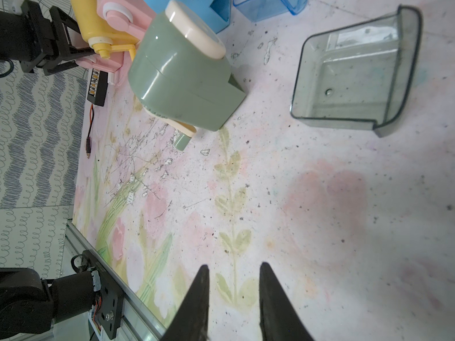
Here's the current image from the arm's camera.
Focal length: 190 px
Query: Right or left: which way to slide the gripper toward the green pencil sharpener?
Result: Left.
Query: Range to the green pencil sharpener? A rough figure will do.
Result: 14 cm.
